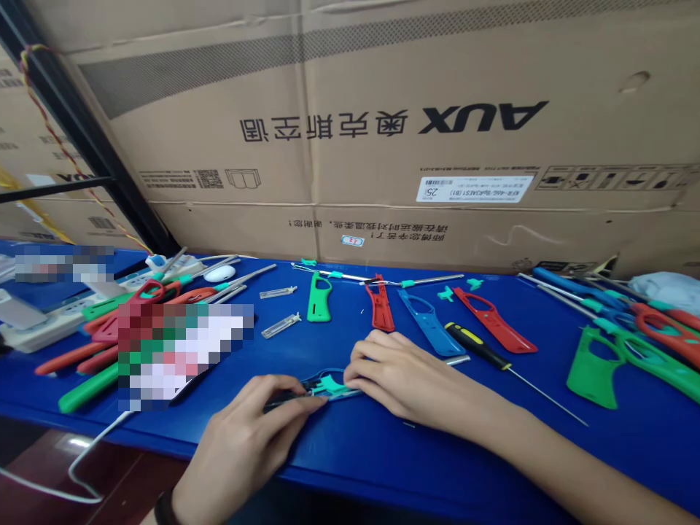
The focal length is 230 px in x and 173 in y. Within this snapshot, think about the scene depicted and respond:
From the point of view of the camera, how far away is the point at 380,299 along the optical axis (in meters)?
0.39

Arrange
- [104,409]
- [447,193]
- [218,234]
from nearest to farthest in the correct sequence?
[104,409]
[447,193]
[218,234]

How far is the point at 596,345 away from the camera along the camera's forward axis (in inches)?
13.70

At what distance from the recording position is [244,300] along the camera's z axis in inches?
15.12

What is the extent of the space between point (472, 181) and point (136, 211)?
0.62 metres

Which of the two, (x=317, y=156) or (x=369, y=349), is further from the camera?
(x=317, y=156)

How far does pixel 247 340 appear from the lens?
31.7 centimetres

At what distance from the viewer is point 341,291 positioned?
0.42 meters

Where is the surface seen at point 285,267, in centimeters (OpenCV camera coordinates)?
(-13.9, 1.3, 48.3)

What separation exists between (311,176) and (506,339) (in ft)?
1.39

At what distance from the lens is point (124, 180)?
0.40 m

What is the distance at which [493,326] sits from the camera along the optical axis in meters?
0.36

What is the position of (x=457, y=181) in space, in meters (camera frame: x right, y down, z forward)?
(0.154, -0.157, 0.362)

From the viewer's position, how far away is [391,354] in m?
0.22

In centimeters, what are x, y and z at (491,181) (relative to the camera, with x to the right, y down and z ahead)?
(19.9, -15.3, 36.1)

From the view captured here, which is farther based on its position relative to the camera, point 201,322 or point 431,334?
point 431,334

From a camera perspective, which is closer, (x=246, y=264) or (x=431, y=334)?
(x=431, y=334)

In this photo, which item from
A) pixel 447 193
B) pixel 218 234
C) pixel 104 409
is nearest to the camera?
pixel 104 409

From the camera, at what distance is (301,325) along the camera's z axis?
0.34 meters

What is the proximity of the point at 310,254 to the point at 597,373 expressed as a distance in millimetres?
464

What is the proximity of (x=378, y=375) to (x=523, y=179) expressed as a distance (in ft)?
1.26

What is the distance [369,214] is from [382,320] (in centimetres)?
23.5

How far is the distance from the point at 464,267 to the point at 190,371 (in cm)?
52.0
